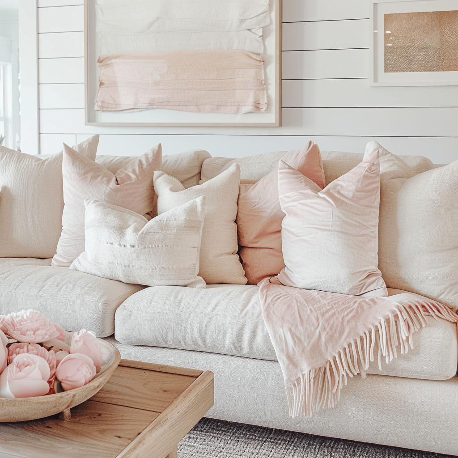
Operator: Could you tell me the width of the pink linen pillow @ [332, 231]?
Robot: 0.43 metres
